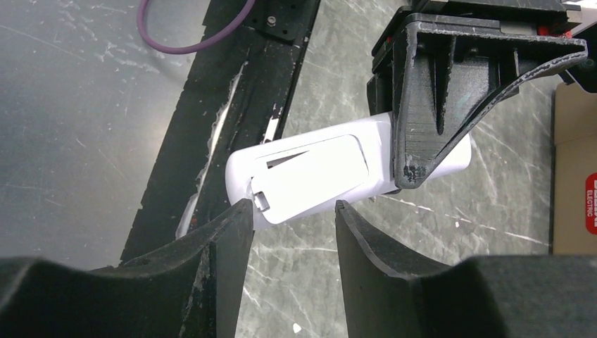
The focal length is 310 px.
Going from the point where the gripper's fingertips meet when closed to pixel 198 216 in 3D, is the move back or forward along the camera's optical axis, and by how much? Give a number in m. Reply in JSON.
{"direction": "forward", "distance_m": 0.181}

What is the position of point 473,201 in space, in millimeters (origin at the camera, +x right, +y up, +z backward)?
(232, -47, -415)

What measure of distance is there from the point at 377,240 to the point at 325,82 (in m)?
0.336

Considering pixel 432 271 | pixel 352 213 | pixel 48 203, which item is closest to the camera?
pixel 432 271

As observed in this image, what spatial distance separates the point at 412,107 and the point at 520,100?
16.61 inches

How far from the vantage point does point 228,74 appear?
368 mm

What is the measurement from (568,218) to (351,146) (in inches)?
16.45

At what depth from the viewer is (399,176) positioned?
0.157 meters

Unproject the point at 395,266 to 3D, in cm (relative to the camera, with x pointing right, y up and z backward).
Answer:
(2.1, -2.3, -7.0)

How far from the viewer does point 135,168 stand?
32.6cm

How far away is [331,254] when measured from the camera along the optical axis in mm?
358

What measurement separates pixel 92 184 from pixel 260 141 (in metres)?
0.182

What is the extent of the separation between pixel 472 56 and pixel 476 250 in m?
0.323

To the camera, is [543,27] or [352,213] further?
[543,27]

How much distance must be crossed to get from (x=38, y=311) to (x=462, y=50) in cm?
18.8

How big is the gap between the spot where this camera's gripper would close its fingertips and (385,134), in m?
0.065

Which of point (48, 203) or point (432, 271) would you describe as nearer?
point (432, 271)

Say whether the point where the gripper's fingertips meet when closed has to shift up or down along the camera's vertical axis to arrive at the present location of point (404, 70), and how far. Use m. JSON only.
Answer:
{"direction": "up", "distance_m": 0.068}

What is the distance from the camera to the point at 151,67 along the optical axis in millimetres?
350

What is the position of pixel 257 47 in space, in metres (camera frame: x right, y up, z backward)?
(-0.059, 0.151, -0.384)

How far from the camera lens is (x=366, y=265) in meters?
0.075

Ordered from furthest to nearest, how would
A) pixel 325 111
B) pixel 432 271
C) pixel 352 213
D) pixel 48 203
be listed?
pixel 325 111 → pixel 48 203 → pixel 352 213 → pixel 432 271

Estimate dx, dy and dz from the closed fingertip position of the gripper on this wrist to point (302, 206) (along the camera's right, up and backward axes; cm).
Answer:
(0.5, -0.1, -0.7)

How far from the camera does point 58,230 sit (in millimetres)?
300

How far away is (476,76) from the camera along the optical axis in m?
0.166

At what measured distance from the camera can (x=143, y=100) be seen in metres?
0.341

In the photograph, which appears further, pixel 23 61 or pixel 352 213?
pixel 23 61
